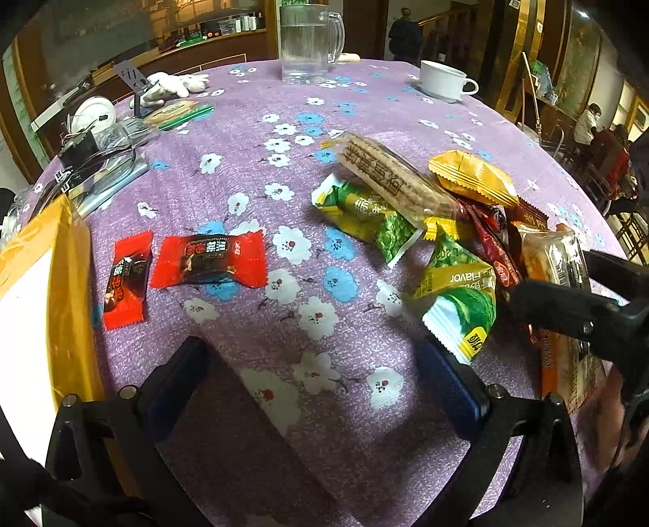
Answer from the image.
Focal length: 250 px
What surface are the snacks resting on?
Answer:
They are on a table covered with a purple cloth patterned with white and blue flowers.
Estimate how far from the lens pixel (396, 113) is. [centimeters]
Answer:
26.3 centimetres
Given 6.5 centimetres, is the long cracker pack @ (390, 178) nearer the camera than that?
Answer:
nope
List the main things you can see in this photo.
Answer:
Snack packets, mug, glass pitcher, cables, gloves, black grippers
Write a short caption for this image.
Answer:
Two black grippers reach toward wrapped snacks scattered across a table.
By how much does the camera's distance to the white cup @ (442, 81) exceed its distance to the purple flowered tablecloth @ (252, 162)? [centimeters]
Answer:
10.0 centimetres
